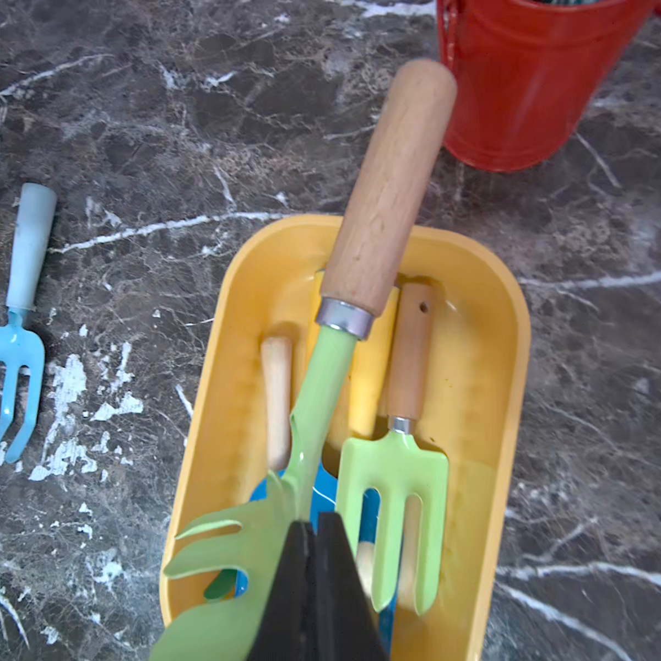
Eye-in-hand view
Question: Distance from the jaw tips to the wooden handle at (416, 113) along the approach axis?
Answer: 7.5 cm

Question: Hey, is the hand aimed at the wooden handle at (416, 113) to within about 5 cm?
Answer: no

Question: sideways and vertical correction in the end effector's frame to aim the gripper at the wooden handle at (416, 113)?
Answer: 3.1 cm right and 9.3 cm up

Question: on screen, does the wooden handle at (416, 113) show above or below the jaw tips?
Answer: above

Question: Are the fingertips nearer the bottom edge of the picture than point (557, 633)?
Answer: no

